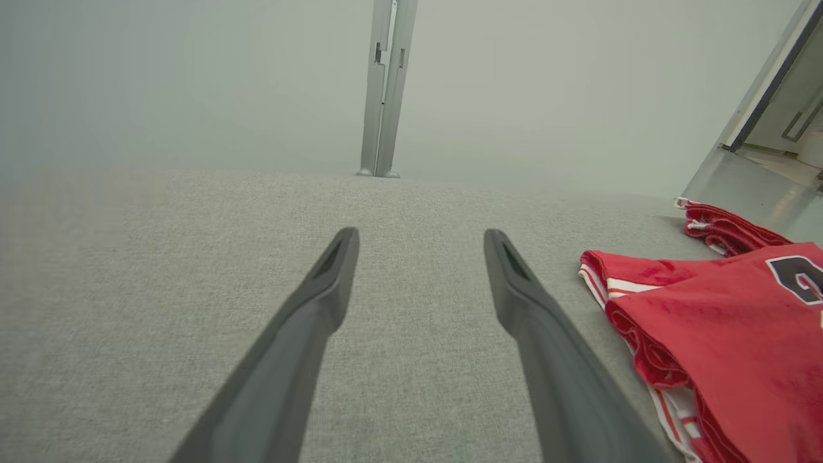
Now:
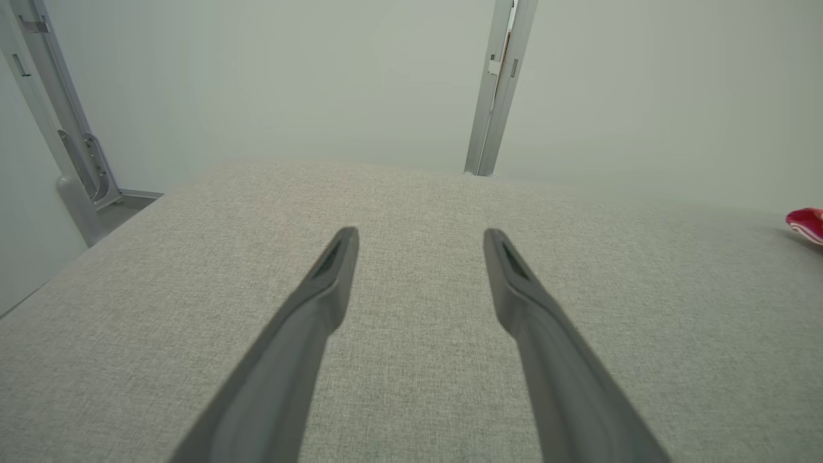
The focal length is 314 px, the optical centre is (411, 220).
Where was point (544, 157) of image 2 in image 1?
[441, 151]
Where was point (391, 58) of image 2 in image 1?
[262, 42]
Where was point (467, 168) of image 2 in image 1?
[363, 165]
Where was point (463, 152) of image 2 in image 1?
[357, 147]
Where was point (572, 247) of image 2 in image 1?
[452, 255]
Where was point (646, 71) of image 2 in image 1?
[528, 65]
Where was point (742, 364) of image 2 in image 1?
[619, 370]
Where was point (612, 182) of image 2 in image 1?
[505, 173]
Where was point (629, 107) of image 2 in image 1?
[514, 99]
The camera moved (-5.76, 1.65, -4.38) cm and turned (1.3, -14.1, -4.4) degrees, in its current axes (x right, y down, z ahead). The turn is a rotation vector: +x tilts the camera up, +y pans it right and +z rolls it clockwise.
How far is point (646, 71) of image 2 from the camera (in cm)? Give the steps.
In image 1: (528, 65)
Lens distortion: small
Without the rotation = (528, 65) rotated by (-1.3, 14.1, 4.4) degrees = (639, 66)
Shift in x = 639 - 646 = -7 px, too small to triangulate
Depth by eye ≈ 63.3 cm
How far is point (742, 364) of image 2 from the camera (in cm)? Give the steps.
In image 1: (619, 370)
Lens distortion: too large to triangulate
Depth by eye ≈ 21.4 cm
